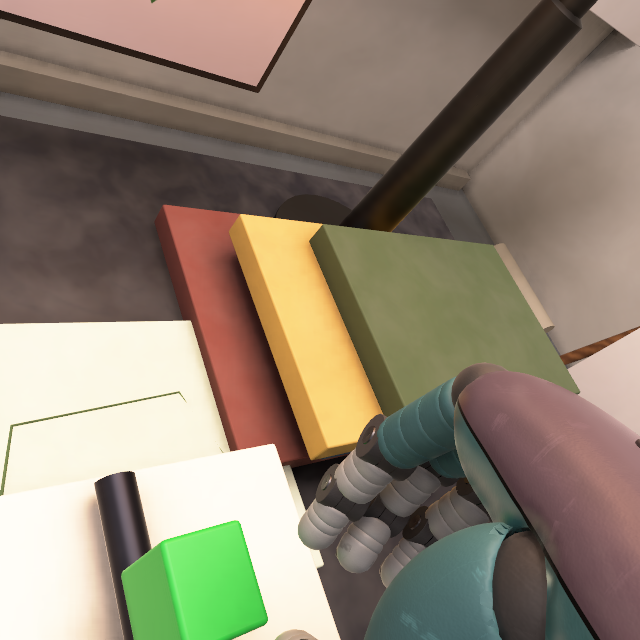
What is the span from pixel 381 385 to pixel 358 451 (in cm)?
27.4

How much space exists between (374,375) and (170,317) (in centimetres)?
18.3

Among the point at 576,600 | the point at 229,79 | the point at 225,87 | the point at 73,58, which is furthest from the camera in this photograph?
the point at 225,87

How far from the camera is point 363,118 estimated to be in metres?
2.262

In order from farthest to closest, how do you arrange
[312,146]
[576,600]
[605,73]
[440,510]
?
[605,73] > [312,146] > [440,510] > [576,600]

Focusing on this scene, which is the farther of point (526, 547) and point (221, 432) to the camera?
point (221, 432)

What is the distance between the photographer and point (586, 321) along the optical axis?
2441 millimetres

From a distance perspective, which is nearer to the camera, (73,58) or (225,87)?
(73,58)

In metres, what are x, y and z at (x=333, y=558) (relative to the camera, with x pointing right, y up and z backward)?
(0.011, -0.190, -0.443)

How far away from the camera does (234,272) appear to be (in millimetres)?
518

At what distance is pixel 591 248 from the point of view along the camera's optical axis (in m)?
2.419

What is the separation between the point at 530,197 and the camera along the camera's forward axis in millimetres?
2635

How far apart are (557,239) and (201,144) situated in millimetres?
1634

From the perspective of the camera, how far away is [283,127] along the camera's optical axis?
2110 millimetres

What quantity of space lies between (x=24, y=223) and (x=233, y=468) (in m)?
0.294

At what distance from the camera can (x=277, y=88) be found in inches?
77.67

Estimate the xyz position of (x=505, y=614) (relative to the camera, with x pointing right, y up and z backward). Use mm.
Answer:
(29, -45, -86)

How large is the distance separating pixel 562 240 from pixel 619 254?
260 mm

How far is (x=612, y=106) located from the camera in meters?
2.343

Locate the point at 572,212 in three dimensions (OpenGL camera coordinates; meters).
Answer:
(1.128, 0.480, -2.481)

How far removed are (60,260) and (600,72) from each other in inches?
102.10

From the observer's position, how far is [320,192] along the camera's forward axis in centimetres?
72.1

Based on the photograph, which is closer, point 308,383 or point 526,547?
point 526,547
